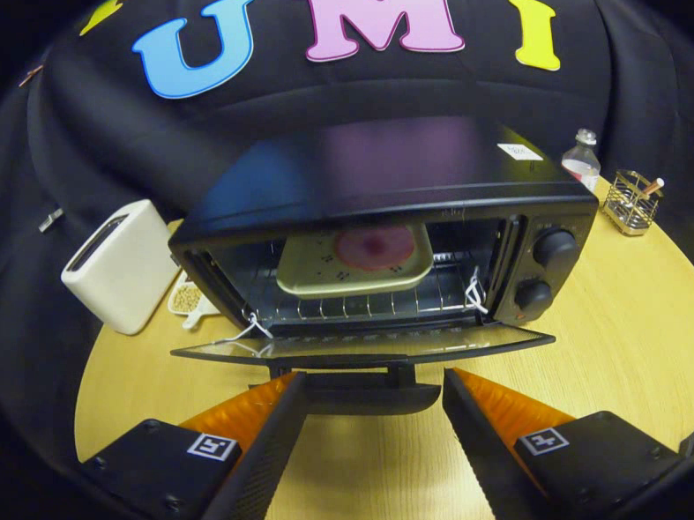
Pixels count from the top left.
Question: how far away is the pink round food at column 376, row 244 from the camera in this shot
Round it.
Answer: 33 centimeters.

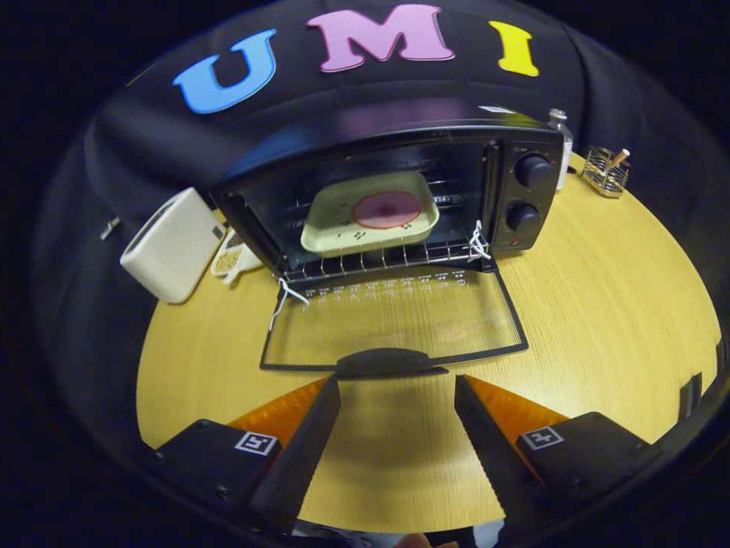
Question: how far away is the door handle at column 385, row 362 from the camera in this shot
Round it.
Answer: 23 centimeters.

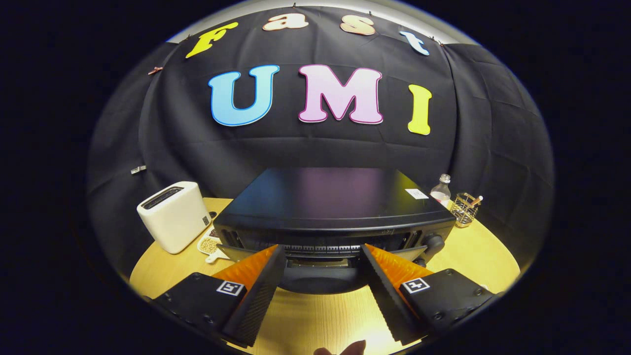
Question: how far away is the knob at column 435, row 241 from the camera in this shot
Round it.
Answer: 17 centimeters.

